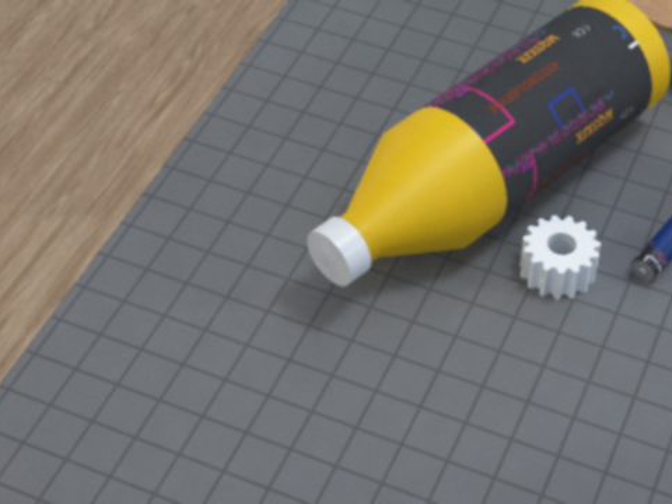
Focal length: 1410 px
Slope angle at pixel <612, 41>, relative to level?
22°
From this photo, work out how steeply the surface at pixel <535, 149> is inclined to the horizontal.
59°
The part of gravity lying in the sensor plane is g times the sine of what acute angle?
41°
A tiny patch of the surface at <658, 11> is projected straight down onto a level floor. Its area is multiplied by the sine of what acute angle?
90°
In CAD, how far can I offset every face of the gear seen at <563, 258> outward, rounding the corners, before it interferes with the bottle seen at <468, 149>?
0.4in
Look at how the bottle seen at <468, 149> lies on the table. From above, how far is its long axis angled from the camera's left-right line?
43°
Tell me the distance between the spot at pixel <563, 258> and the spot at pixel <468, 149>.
2.8in
